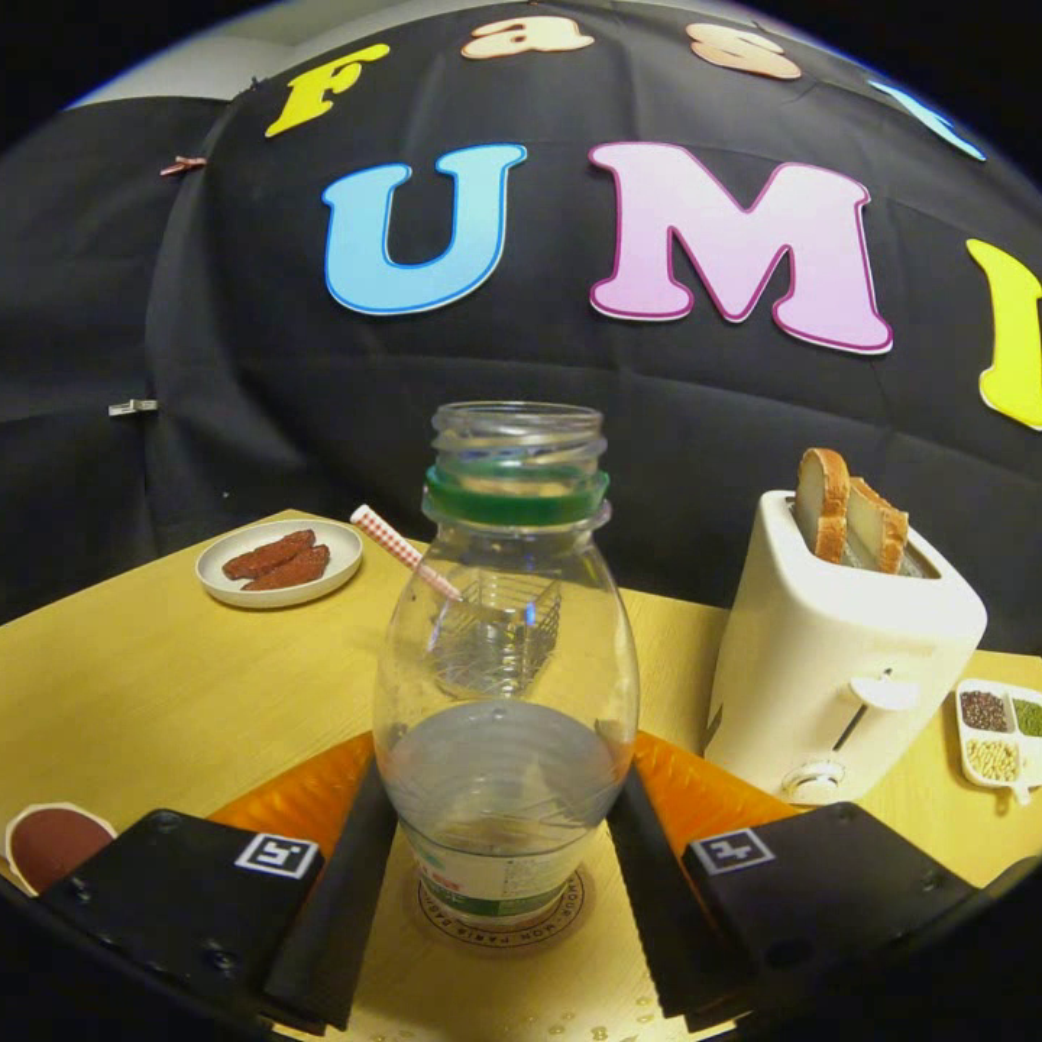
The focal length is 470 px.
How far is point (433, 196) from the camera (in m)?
0.490
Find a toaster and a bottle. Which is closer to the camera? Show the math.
Toaster: pixel (848, 646), depth ≈ 16.1 cm
Bottle: pixel (508, 670), depth ≈ 8.4 cm
Compare the depths: 8.4 < 16.1
Closer: bottle
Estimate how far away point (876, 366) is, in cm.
37.1
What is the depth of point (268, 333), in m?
0.694
